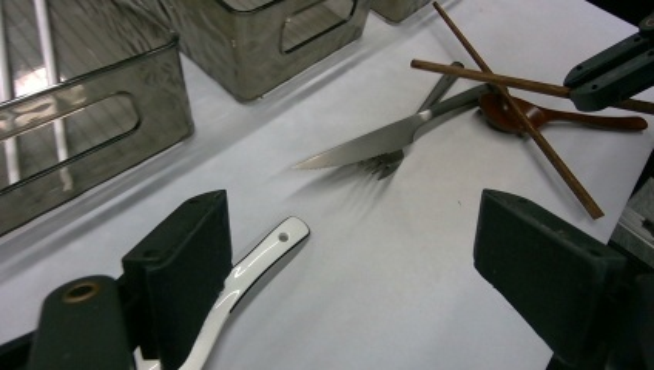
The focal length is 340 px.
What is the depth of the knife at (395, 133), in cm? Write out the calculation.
Real size ≈ 2.0 cm
Endpoints: (391, 124), (401, 148)
Size in the image = √((401 - 391)² + (148 - 124)²) = 26 px
Depth = focal length · real size / size in the image = 340 · 2.0 / 26 = 26.2 cm
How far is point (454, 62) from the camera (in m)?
0.323
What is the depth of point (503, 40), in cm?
36.3
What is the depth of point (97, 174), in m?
0.197
